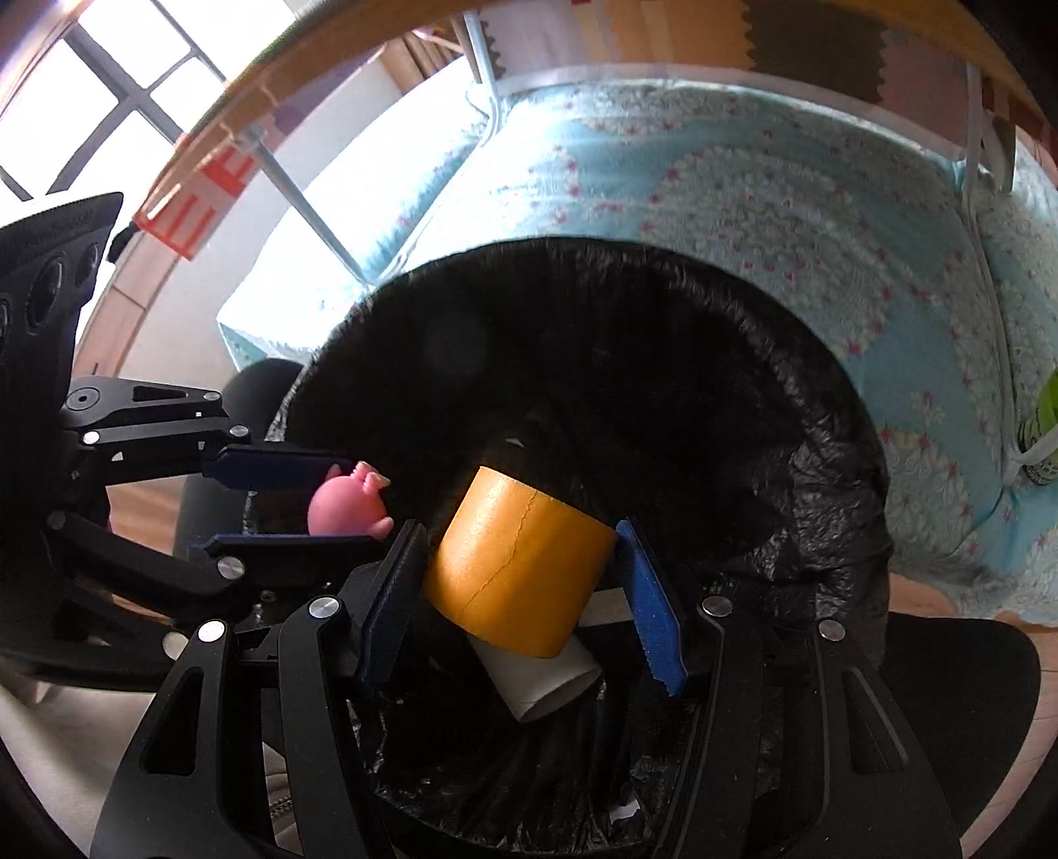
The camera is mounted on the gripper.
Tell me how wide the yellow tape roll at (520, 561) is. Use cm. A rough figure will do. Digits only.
4
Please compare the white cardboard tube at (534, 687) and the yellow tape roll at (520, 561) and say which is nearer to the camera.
yellow tape roll
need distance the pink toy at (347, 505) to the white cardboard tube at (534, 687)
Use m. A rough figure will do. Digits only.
0.15
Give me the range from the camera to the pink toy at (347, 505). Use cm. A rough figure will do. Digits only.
12
